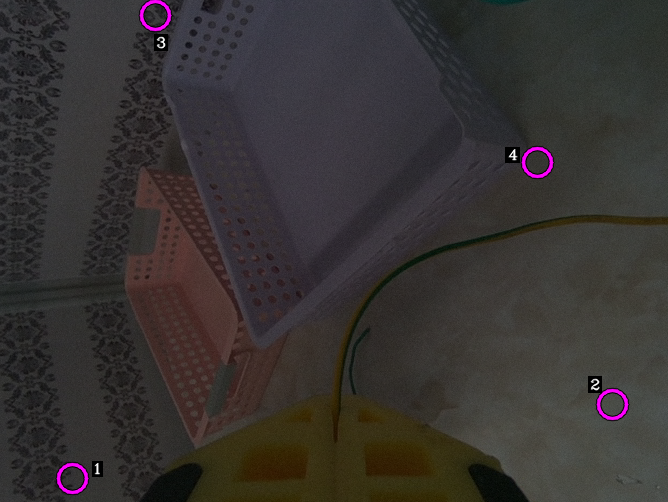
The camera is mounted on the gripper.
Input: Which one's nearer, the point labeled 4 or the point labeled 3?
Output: the point labeled 4
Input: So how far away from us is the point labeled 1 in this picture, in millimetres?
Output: 640mm
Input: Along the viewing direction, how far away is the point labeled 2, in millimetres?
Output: 232mm
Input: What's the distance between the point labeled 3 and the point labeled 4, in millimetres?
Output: 428mm
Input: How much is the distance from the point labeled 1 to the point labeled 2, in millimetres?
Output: 738mm
